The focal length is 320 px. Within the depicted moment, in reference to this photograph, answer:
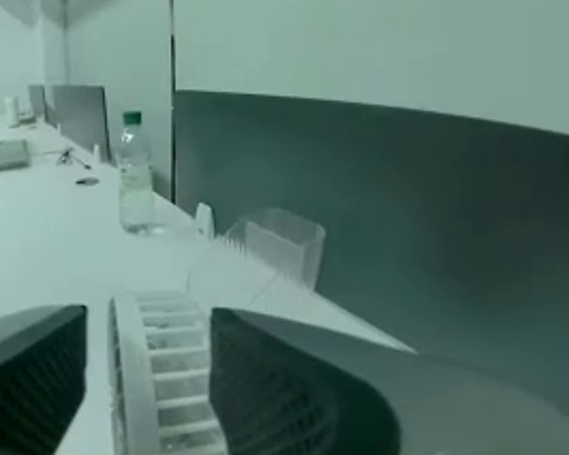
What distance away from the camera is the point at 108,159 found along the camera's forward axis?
865 millimetres

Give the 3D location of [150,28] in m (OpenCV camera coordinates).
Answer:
(-0.472, -0.768, 1.016)

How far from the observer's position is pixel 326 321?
42.7 cm

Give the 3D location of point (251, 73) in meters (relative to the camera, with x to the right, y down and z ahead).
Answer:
(-0.066, -0.389, 0.775)

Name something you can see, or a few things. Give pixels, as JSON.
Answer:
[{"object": "white fan", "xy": [163, 430]}]

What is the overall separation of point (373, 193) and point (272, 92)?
0.502 meters

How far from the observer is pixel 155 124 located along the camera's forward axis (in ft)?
3.847

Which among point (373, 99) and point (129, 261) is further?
point (373, 99)

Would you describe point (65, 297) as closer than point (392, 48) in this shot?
Yes

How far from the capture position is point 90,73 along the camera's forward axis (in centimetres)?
158.5

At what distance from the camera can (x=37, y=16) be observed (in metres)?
1.750

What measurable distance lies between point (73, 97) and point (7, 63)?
215.9 cm

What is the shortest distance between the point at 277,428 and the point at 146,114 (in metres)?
1.350

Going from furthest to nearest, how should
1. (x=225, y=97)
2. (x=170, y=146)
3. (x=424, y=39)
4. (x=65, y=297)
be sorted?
(x=170, y=146), (x=424, y=39), (x=225, y=97), (x=65, y=297)

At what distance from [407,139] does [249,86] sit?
1.936ft

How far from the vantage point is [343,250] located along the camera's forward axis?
407 mm

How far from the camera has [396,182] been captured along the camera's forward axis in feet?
1.105

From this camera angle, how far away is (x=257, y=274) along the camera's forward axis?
1.397 ft
